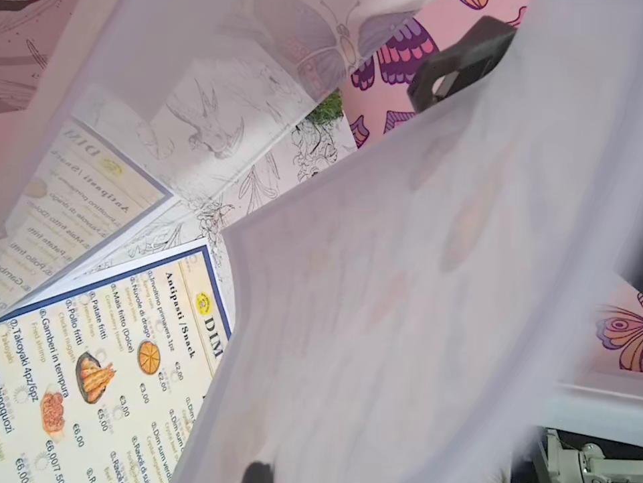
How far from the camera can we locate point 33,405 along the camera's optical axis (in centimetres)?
24.9

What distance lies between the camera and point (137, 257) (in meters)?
0.330

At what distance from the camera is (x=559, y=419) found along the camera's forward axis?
453 mm

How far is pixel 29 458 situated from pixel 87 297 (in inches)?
3.70

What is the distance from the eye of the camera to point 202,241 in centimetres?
39.4

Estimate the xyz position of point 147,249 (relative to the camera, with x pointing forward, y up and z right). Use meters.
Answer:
(0.340, -0.006, -0.137)

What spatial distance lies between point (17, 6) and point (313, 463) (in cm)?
34.7

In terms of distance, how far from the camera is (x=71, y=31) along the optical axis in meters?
0.098

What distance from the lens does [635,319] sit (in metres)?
0.711

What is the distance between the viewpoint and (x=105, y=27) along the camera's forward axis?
94 mm

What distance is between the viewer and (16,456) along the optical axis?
0.775 feet

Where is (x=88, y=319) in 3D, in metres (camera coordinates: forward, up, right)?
(0.288, -0.048, -0.157)

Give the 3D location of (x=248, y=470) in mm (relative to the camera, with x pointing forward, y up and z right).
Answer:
(88, -42, -15)

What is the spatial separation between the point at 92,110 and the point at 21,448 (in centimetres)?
21.7

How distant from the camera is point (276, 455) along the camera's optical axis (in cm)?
9.5

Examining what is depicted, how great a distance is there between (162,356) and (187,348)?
0.083ft

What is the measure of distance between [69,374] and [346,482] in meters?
0.251
